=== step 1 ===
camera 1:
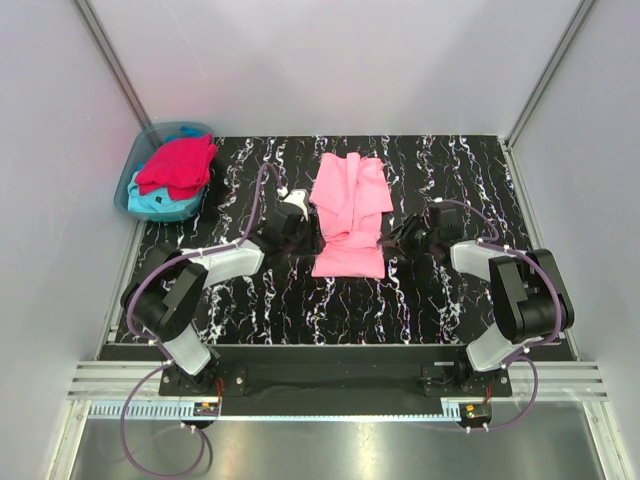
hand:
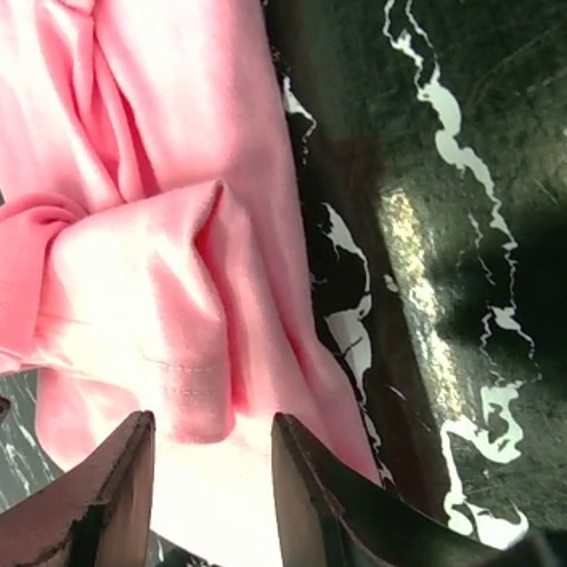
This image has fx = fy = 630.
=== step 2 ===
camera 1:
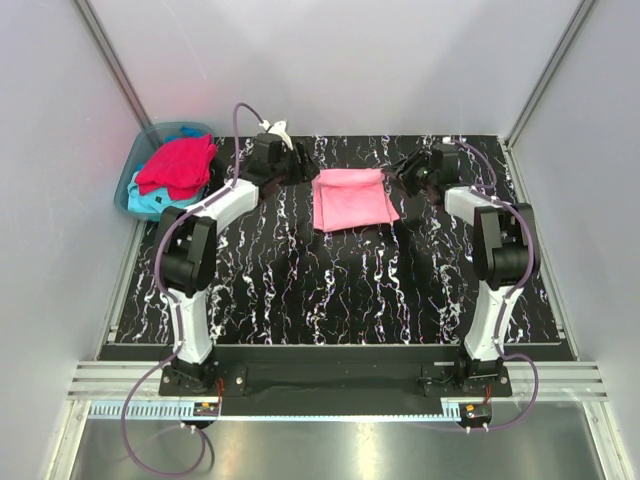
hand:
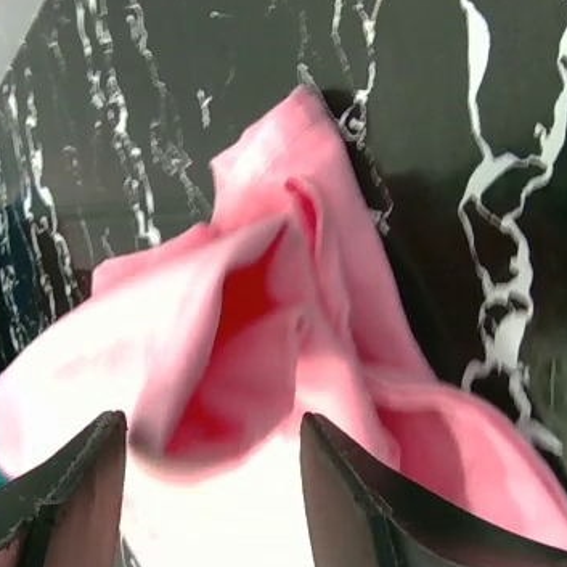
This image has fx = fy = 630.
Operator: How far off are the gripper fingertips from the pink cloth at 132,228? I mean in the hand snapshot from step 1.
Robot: 5.5 centimetres.
